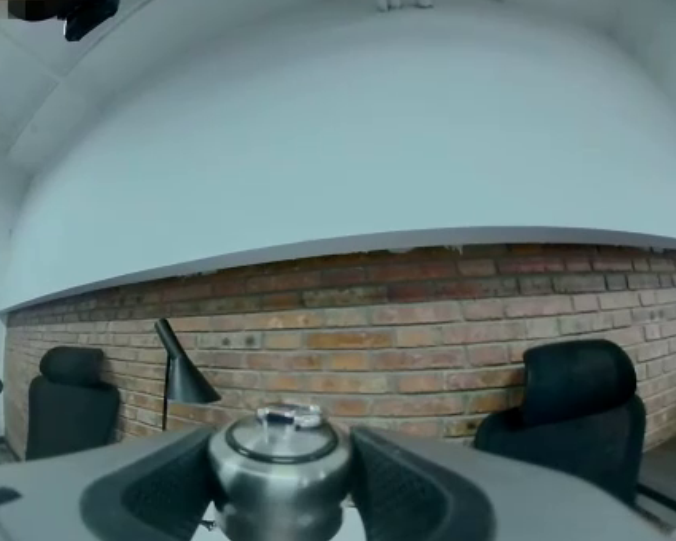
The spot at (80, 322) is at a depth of 77.6 cm.
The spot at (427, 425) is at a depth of 53.5 cm.
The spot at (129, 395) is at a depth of 61.9 cm.
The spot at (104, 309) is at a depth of 77.5 cm.
